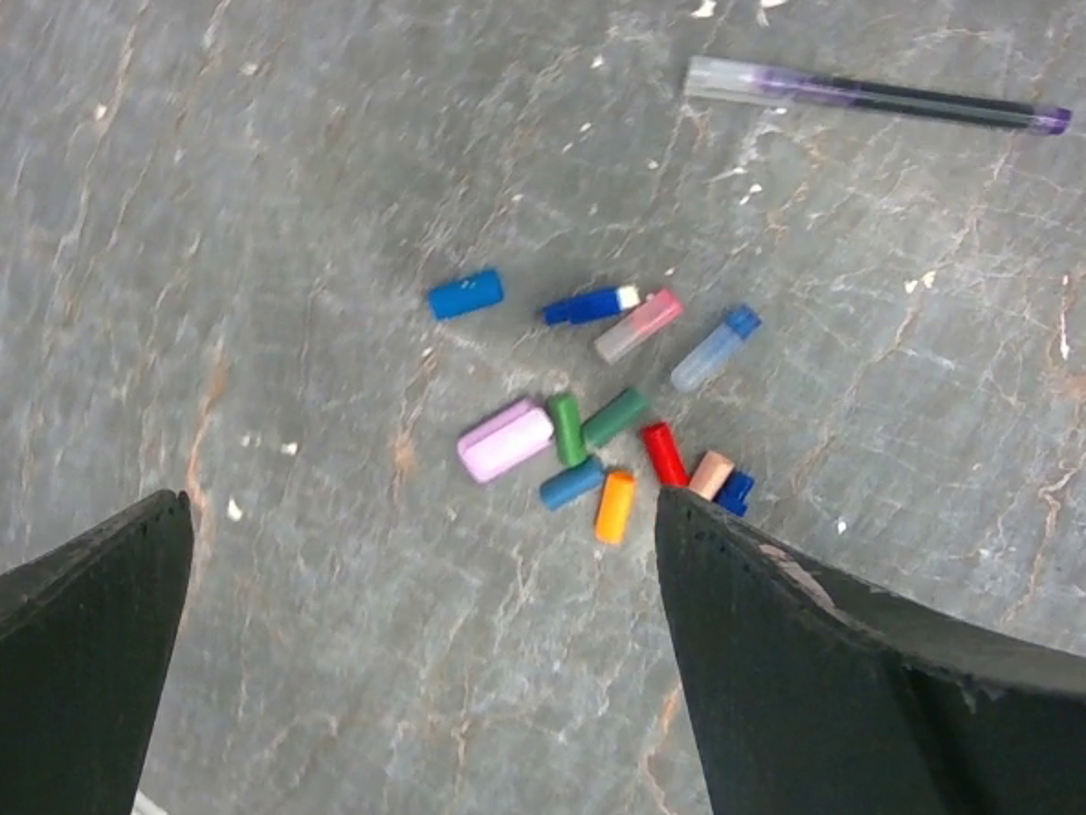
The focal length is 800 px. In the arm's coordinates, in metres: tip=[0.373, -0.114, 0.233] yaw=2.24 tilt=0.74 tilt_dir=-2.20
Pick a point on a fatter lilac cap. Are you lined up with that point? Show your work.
Fatter lilac cap: at (503, 441)
Where the gripper would land if it went straight down: (539, 359)
Offset right in the image ≈ -0.013 m
Offset up in the image ≈ -0.034 m
Image right, in the arm's axes = (cos(yaw), sin(yaw)) = (cos(2.24), sin(2.24)) = (-0.620, 0.784)
Image up, in the arm's axes = (-sin(yaw), cos(yaw)) = (-0.784, -0.620)
Move = offset right * image right + offset up * image up = -0.013 * (-0.620, 0.784) + (-0.034) * (-0.784, -0.620) = (0.035, 0.011) m
New position = tip + move = (0.373, -0.114) + (0.035, 0.011) = (0.408, -0.103) m
Distance to move = sqrt(0.035^2 + 0.011^2) = 0.037 m
Lined up (within 0.02 m)? 0.037 >= 0.02, so no
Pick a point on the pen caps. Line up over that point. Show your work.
Pen caps: at (615, 413)
Where the gripper would land if it went straight down: (539, 359)
Offset right in the image ≈ 0.035 m
Offset up in the image ≈ -0.022 m
Image right, in the arm's axes = (cos(yaw), sin(yaw)) = (cos(2.24), sin(2.24)) = (-0.620, 0.784)
Image up, in the arm's axes = (-sin(yaw), cos(yaw)) = (-0.784, -0.620)
Move = offset right * image right + offset up * image up = 0.035 * (-0.620, 0.784) + (-0.022) * (-0.784, -0.620) = (-0.004, 0.041) m
New position = tip + move = (0.373, -0.114) + (-0.004, 0.041) = (0.369, -0.073) m
Distance to move = sqrt((-0.004)^2 + 0.041^2) = 0.041 m
Already lined up (within 0.02 m)? 0.041 >= 0.02, so no
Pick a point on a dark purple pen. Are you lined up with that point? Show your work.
Dark purple pen: at (888, 98)
Where the gripper would land if it went straight down: (539, 359)
Offset right in the image ≈ 0.136 m
Offset up in the image ≈ 0.107 m
Image right, in the arm's axes = (cos(yaw), sin(yaw)) = (cos(2.24), sin(2.24)) = (-0.620, 0.784)
Image up, in the arm's axes = (-sin(yaw), cos(yaw)) = (-0.784, -0.620)
Move = offset right * image right + offset up * image up = 0.136 * (-0.620, 0.784) + 0.107 * (-0.784, -0.620) = (-0.168, 0.040) m
New position = tip + move = (0.373, -0.114) + (-0.168, 0.040) = (0.205, -0.074) m
Distance to move = sqrt((-0.168)^2 + 0.040^2) = 0.173 m
Lined up (within 0.02 m)? 0.173 >= 0.02, so no
